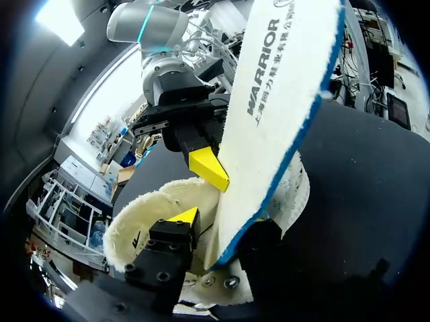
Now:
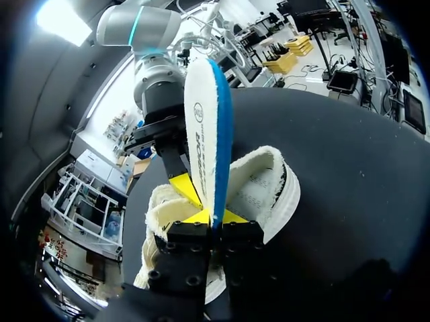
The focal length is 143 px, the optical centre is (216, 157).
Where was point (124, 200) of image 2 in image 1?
[108, 210]
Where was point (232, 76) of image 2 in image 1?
[216, 84]
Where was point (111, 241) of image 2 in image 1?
[97, 251]
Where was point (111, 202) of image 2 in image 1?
[95, 212]
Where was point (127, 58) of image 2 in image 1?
[115, 61]
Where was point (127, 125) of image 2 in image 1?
[110, 132]
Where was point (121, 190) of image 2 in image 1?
[105, 199]
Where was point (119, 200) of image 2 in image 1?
[103, 209]
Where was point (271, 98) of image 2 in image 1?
hidden
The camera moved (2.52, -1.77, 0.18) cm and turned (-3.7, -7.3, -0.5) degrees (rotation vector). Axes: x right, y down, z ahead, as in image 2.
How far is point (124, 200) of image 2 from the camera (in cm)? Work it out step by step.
Match in image 1: (108, 210)
Lens distortion: too large to triangulate
Estimated depth ≈ 300.7 cm
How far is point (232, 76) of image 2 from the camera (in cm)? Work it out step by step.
Match in image 1: (216, 84)
Lens distortion: too large to triangulate
Estimated depth ≈ 187.6 cm
